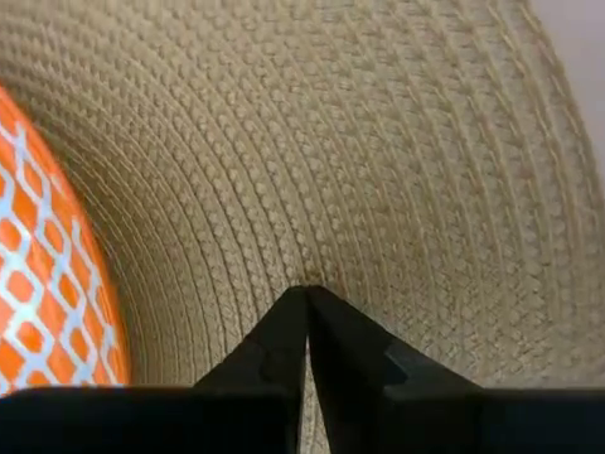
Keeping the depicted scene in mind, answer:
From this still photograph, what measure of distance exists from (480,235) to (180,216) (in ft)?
0.244

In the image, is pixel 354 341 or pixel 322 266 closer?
pixel 354 341

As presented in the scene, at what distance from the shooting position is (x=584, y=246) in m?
0.091

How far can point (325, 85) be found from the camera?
3.78 inches

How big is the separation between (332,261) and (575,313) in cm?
5.3

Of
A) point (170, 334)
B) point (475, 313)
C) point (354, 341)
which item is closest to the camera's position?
point (354, 341)

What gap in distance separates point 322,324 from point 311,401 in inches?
1.28

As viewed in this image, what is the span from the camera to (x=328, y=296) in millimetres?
95

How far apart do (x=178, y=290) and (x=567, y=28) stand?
0.357 feet

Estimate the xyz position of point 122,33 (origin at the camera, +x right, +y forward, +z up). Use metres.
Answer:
(-0.047, 0.102, 0.050)

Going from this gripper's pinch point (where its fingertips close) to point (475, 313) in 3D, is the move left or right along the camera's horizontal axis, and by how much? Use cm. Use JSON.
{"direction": "right", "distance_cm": 4.0}

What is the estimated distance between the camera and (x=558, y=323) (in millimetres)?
95

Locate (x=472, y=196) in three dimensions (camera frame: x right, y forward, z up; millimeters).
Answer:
(37, 94, 7)

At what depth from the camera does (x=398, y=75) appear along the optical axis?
9.3 cm

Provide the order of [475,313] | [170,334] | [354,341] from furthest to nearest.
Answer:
[170,334] > [475,313] > [354,341]

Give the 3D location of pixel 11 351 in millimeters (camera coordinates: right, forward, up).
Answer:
(-95, 124, -41)

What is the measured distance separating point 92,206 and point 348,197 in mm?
74

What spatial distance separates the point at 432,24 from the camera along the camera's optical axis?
0.089 meters

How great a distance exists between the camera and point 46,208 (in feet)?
0.377

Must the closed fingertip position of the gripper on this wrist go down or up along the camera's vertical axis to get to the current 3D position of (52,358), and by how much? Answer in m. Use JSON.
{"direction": "down", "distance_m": 0.023}

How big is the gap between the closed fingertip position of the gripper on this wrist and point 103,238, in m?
0.061

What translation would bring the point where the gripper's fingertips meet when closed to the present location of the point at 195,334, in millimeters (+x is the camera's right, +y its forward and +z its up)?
(-31, 7, -13)

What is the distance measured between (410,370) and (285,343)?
20 millimetres

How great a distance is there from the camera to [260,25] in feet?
0.319

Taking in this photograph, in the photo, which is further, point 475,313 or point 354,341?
point 475,313

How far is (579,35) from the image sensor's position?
85mm

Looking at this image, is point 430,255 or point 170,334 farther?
point 170,334
